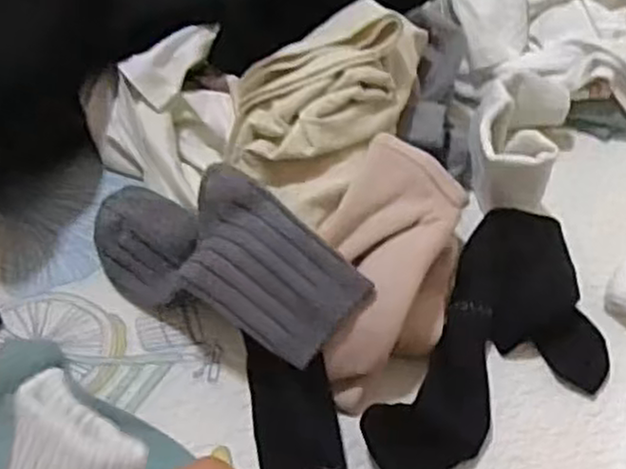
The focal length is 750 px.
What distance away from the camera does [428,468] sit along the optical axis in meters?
0.467

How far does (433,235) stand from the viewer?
1.662ft

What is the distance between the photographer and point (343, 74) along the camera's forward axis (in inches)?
21.71

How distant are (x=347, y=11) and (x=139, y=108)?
0.184 m

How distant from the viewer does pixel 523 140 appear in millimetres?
559

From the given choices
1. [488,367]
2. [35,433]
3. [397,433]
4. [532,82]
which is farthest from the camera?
[532,82]

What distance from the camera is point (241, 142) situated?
53.6 centimetres

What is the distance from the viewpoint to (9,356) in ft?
1.699

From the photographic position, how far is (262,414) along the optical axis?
0.500 metres

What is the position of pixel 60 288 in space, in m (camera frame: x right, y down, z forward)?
(-0.186, 0.040, 0.565)

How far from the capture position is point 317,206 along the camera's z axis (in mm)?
518

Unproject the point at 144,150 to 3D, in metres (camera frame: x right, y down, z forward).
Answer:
(-0.134, -0.067, 0.610)

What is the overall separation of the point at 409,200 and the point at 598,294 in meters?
0.172

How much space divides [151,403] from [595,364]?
1.021 feet

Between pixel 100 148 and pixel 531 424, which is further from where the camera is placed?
pixel 100 148

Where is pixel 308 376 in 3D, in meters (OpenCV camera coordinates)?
(-0.003, 0.094, 0.493)

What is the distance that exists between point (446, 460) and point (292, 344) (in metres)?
0.125

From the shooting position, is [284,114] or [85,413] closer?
[85,413]

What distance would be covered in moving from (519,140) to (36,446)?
0.421 metres

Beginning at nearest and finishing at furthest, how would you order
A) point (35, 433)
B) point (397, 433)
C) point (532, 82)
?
point (35, 433)
point (397, 433)
point (532, 82)

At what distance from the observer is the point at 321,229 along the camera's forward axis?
0.509 meters

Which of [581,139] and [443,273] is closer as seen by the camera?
[443,273]

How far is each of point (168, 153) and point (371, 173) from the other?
0.602 ft
